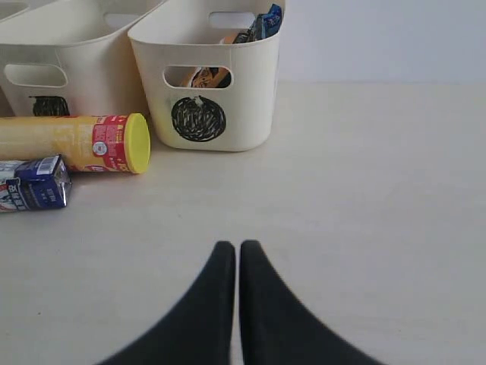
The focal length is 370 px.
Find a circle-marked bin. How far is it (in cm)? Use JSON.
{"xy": [175, 37], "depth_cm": 58.4}
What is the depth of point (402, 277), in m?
0.32
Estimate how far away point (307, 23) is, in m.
0.61
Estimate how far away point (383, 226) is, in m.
0.37
